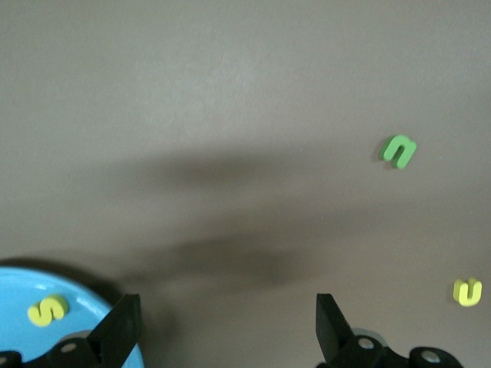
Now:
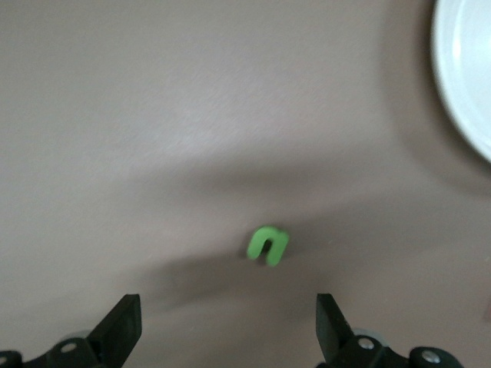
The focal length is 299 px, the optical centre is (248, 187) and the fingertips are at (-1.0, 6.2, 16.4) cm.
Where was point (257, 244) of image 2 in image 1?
[391, 149]
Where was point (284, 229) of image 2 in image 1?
[411, 140]
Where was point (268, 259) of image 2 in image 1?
[398, 162]
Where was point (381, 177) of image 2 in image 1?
out of view
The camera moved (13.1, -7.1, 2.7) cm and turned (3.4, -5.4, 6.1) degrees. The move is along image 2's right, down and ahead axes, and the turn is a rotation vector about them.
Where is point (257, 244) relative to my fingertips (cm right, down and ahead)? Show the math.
Match in image 1: (391, 149)
Lens distortion: small
With the camera's turn undone = (391, 149) rotated by (-3.4, 5.4, -6.1) degrees = (422, 148)
Shift in x = 422 - 257 = 165 px
Pixels from centre = 422 - 248 = 174 px
Depth = (focal length * move right - pixels from centre * move ahead) / shift = (299 * 13.1 - 174 * 2.7) / 165 = (3916.9 - 469.8) / 165 = 3447.1 / 165 = 20.9 cm
Right of the camera = (x - centre x) * depth / focal length = (257 - 248) * 20.9 / 299 = 0.6 cm
Down from the camera = (y - centre y) * depth / focal length = (244 - 187) * 20.9 / 299 = 4.0 cm
Offset = (right, down, depth) - fingertips = (0.6, 4.0, 20.9) - (-1.0, 6.2, 16.4) = (1.6, -2.2, 4.5) cm
Between the fingers? no
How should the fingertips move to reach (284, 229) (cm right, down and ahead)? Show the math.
Match in image 1: (411, 140)
Lens distortion: small
With the camera's turn undone = (411, 140) rotated by (-3.4, 5.4, -6.1) degrees = (442, 136)
Shift in x = 442 - 284 = 158 px
Pixels from centre = 442 - 248 = 194 px
Depth = (focal length * move right - pixels from centre * move ahead) / shift = (299 * 13.1 - 194 * 2.7) / 158 = (3916.9 - 523.8) / 158 = 3393.1 / 158 = 21.5 cm
Right of the camera = (x - centre x) * depth / focal length = (284 - 248) * 21.5 / 299 = 2.6 cm
Down from the camera = (y - centre y) * depth / focal length = (229 - 187) * 21.5 / 299 = 3.0 cm
Offset = (right, down, depth) - fingertips = (2.6, 3.0, 21.5) - (-1.0, 6.2, 16.4) = (3.6, -3.2, 5.1) cm
Between the fingers? no
